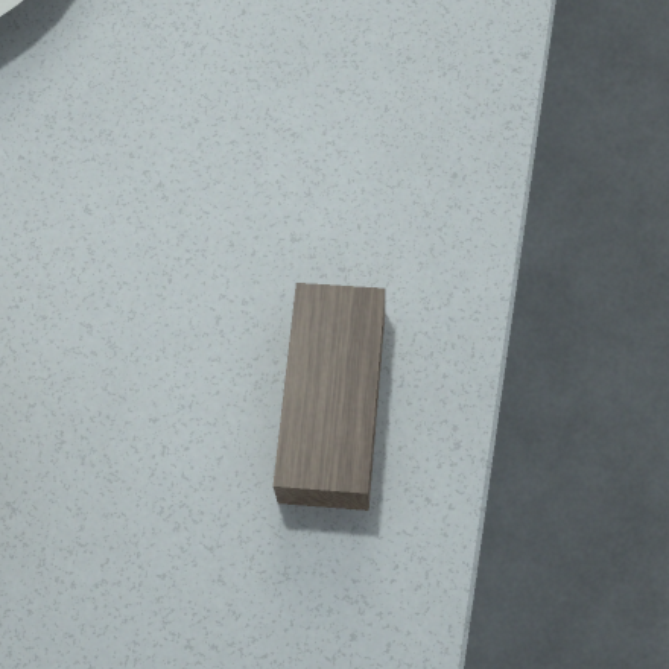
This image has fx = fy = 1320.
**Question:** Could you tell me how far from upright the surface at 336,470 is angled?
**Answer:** approximately 90 deg

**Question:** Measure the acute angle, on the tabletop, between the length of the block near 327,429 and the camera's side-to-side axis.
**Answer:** approximately 85 deg

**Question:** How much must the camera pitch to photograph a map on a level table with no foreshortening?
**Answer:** approximately 24 deg

